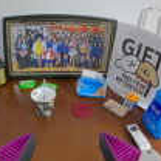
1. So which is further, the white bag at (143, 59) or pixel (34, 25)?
Pixel (34, 25), by depth.
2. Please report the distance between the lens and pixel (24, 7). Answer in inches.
Somewhere near 23.7 inches.
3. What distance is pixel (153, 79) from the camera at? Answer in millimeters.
Depth: 533 millimeters.
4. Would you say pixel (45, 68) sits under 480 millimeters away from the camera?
No
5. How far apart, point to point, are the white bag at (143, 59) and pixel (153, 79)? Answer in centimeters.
It's about 10.0 centimeters.
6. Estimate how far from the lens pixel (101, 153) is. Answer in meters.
It's 0.398 meters away.
